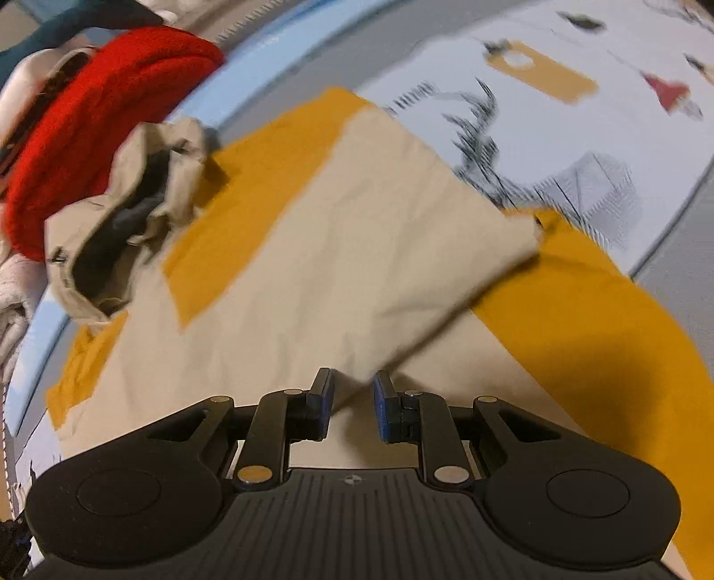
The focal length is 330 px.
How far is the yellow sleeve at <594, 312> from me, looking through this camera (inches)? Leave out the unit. 5
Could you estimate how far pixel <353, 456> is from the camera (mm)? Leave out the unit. 165
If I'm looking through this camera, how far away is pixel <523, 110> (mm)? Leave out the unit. 218
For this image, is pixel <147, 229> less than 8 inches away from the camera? nope
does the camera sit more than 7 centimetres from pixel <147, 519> nope
